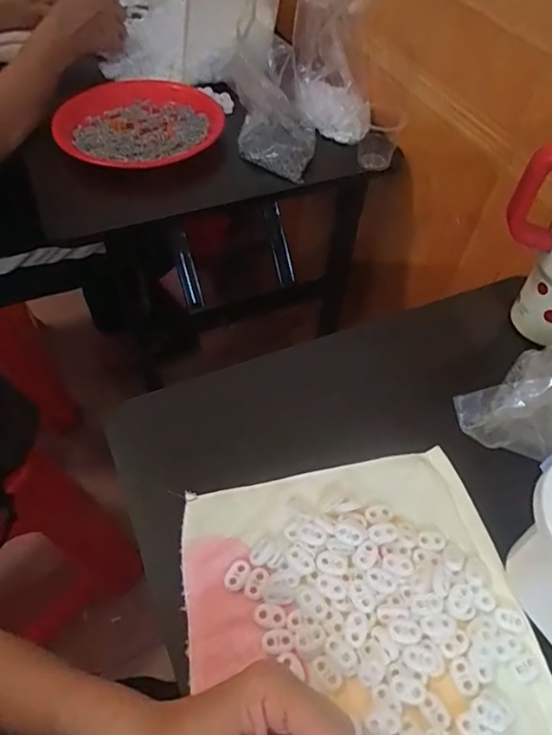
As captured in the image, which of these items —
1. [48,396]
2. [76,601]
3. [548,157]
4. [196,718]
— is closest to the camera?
[196,718]

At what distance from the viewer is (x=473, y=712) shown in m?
0.327

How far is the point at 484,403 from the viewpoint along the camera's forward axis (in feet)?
1.269

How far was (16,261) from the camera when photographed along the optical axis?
37.29 inches

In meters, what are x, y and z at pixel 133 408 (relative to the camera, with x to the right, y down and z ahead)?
(-0.367, 0.106, 1.333)

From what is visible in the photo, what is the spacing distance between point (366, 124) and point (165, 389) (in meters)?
0.820

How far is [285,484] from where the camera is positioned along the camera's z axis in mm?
425

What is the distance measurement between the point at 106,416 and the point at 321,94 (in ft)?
3.001

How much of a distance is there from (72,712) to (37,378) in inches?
42.90

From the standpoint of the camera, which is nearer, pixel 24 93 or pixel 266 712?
pixel 266 712

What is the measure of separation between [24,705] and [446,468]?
1.139ft

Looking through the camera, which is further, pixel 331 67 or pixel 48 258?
pixel 48 258

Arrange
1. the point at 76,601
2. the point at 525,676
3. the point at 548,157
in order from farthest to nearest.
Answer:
the point at 76,601 > the point at 548,157 > the point at 525,676

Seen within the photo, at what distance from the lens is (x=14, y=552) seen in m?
0.804

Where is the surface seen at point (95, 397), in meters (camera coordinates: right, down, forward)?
(-0.458, 0.076, 1.312)

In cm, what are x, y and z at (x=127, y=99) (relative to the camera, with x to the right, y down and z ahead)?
(-23.7, -42.8, 82.6)

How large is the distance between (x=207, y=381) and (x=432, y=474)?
38.06 inches

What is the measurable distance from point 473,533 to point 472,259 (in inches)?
16.92

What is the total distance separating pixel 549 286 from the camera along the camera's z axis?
48.8cm

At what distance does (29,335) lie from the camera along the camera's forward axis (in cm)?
124.7

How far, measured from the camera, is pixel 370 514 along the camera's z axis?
0.408m

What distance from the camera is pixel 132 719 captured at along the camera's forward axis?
295mm
